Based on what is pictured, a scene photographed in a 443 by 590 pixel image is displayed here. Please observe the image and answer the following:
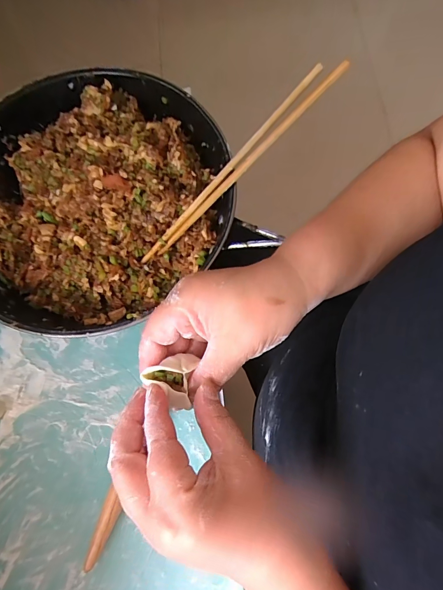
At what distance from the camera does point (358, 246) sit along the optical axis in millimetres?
233

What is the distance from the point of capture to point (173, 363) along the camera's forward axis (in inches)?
8.10

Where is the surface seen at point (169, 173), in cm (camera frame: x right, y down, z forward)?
(-5.7, -12.9, 39.9)

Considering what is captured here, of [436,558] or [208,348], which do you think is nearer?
[436,558]

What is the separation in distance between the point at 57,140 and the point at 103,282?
0.18 meters

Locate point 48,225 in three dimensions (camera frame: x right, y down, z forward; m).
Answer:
(-0.186, -0.070, 0.384)

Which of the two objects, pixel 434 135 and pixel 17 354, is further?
pixel 17 354

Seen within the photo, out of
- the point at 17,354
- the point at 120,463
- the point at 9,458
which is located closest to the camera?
the point at 120,463

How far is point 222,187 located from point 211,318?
207 mm

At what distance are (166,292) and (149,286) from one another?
2.0cm

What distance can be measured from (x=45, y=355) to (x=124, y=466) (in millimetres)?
287

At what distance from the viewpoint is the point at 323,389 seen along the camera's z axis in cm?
29.7

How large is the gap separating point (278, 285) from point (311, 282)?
23 millimetres

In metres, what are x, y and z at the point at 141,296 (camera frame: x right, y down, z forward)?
(-0.089, 0.006, 0.377)

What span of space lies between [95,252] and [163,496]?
0.950ft

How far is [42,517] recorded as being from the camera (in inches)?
12.83

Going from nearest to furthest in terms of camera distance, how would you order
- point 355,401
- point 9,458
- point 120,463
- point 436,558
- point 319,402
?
point 436,558 → point 120,463 → point 355,401 → point 319,402 → point 9,458

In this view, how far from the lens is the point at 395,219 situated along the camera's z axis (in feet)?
0.84

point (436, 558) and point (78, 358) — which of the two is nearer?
point (436, 558)

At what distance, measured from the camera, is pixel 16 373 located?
1.290 feet

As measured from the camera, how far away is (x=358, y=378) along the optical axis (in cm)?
19.0

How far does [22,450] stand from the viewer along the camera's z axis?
35.6cm

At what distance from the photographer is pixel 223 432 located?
0.575 ft
